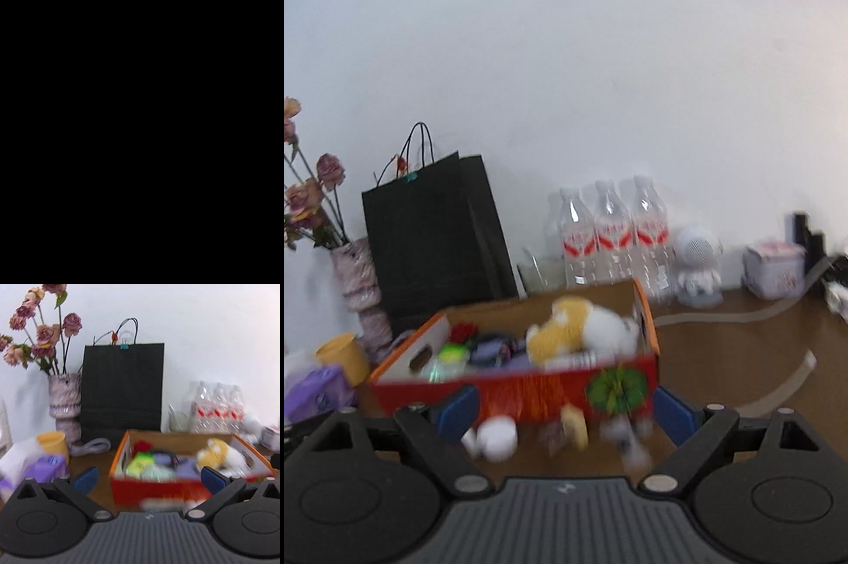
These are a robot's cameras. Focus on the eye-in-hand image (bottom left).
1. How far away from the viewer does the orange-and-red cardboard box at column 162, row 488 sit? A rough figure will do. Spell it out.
Twenty-five centimetres
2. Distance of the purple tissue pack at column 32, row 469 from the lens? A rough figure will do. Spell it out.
Twenty-four centimetres
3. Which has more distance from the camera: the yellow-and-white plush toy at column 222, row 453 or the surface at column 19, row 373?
The surface at column 19, row 373
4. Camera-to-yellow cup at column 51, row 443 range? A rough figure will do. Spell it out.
Thirty-six centimetres
